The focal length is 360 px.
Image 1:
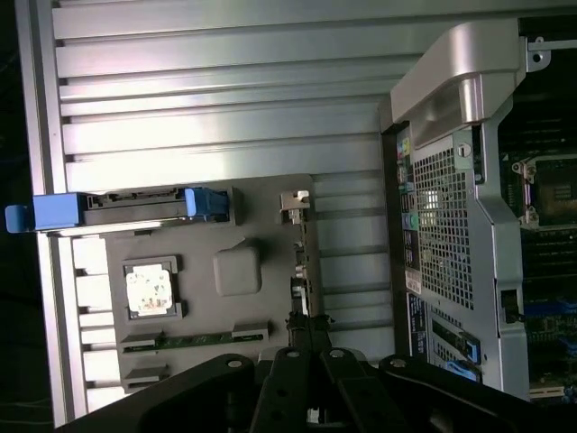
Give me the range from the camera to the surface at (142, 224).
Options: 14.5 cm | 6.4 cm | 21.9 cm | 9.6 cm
21.9 cm
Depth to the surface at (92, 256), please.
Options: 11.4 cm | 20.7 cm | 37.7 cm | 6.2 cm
37.7 cm
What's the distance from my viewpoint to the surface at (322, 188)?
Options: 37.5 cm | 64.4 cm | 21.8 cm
37.5 cm
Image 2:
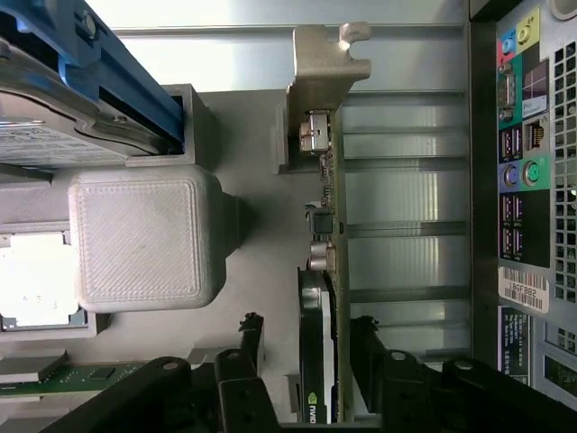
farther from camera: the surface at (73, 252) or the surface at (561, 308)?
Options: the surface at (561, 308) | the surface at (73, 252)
the surface at (561, 308)
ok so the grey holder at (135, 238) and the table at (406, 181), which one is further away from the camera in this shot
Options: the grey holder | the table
the table
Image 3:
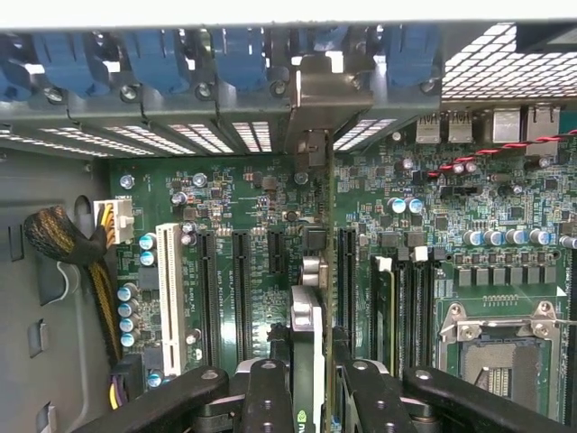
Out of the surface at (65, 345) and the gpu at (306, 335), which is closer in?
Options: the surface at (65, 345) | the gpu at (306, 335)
the gpu at (306, 335)
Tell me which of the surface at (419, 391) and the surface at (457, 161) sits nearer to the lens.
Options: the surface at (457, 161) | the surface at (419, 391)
the surface at (419, 391)
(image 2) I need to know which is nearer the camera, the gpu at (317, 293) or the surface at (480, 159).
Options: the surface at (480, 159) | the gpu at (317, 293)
the gpu at (317, 293)
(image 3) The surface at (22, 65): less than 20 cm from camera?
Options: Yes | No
Yes
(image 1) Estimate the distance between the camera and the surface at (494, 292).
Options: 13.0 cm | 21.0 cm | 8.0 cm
21.0 cm
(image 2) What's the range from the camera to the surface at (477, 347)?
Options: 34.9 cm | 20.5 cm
20.5 cm
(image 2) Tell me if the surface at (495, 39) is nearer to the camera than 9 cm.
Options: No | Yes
No
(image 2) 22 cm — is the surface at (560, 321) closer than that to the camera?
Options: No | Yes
Yes
